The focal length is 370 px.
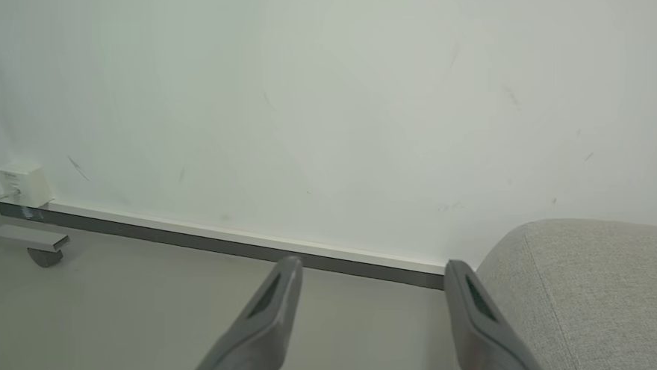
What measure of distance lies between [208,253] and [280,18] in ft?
1.788

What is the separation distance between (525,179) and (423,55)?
0.935ft

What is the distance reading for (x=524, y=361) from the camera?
0.209 ft

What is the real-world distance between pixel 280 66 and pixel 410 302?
0.528 meters

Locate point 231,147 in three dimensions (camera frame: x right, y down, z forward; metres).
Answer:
(-0.193, -0.072, 0.787)

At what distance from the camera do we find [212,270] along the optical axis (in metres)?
0.848

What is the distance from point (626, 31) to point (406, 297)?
0.608 meters

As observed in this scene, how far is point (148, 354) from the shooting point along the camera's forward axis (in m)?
0.636

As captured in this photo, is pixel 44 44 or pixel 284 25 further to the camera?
pixel 44 44

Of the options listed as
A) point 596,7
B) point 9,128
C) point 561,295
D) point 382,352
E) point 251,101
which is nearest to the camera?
point 561,295

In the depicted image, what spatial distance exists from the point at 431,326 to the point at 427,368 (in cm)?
10.8

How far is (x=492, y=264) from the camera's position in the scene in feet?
1.414

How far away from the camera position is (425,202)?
2.359 feet

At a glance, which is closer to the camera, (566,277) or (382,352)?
(566,277)

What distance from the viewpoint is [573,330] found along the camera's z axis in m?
0.264

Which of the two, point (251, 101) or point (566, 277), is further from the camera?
point (251, 101)

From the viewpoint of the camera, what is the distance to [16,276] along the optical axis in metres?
0.826

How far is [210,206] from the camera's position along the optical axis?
0.862 meters

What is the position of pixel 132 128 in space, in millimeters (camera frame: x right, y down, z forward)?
(-402, -113, 831)

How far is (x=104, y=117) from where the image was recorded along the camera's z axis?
2.755ft

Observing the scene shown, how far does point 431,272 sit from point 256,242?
1.327 feet

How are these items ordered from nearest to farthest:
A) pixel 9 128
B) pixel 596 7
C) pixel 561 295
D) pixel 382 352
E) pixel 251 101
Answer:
pixel 561 295 → pixel 596 7 → pixel 382 352 → pixel 251 101 → pixel 9 128

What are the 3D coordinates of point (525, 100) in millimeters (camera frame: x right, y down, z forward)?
(328, -143, 597)
